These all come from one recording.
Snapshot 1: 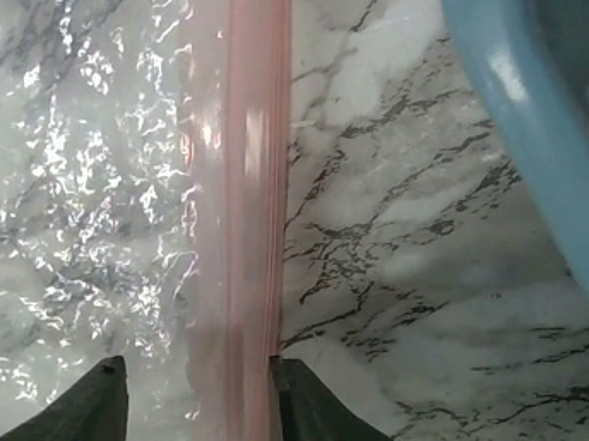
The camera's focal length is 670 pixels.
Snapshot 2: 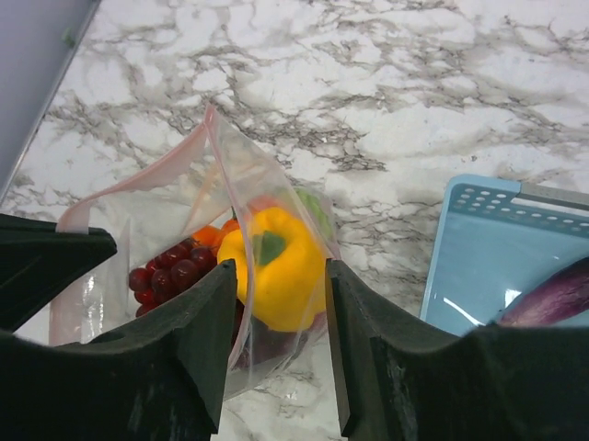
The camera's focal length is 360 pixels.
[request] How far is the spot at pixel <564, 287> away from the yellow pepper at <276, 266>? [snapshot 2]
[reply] 11.8 inches
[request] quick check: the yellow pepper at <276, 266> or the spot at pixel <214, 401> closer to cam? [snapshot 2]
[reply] the spot at pixel <214, 401>
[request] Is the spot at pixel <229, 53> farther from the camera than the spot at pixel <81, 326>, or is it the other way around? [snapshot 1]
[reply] the spot at pixel <81, 326>
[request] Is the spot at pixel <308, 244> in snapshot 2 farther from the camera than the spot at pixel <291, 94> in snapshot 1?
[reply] yes
